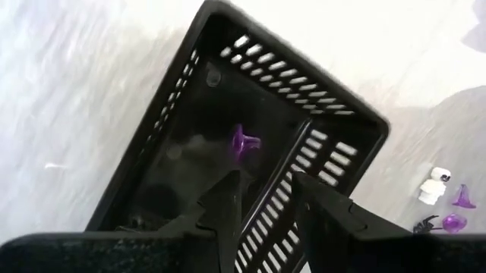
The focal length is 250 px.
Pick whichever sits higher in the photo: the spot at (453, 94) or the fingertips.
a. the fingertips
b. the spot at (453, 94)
b
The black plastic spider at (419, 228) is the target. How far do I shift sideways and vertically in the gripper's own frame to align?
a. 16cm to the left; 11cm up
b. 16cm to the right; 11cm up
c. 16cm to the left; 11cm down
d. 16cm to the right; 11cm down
d
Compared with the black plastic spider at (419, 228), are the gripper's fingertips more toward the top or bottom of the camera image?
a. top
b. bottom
a
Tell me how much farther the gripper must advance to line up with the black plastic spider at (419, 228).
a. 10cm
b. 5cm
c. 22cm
a
